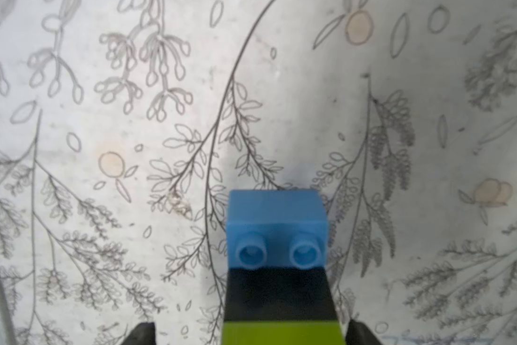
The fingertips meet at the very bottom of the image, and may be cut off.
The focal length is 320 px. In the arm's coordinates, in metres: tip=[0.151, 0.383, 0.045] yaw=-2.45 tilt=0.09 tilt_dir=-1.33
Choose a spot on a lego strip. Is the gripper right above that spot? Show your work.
Lego strip: at (279, 293)
Spot straight below the gripper: (251, 340)
Gap right in the image ≈ 0.009 m
Gap up in the image ≈ 0.014 m
Image right, in the arm's axes = (cos(yaw), sin(yaw)) = (cos(-2.45), sin(-2.45)) = (-0.770, -0.638)
Image up, in the arm's axes = (-sin(yaw), cos(yaw)) = (0.638, -0.770)
Move = gap right × image right + gap up × image up = 0.009 × (-0.770, -0.638) + 0.014 × (0.638, -0.770) = (0.002, -0.017) m
Target = tip + move = (0.151, 0.383) + (0.002, -0.017) = (0.153, 0.366) m
Distance to move = √(0.002² + (-0.017)²) = 0.017 m
Lined up (within 0.02 m)? 0.017 < 0.02, so yes
